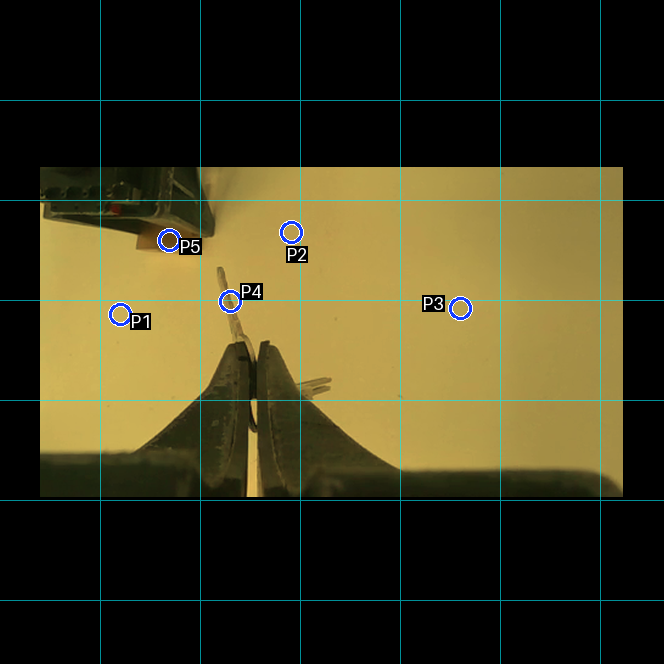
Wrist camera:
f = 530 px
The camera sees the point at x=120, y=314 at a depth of 16.2 inches.
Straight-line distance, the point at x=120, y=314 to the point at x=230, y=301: 4.5 inches.
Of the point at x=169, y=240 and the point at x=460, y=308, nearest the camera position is the point at x=460, y=308.
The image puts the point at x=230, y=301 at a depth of 14.2 inches.
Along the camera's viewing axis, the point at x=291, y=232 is 13.6 inches out.
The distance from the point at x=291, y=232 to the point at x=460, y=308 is 4.7 inches.
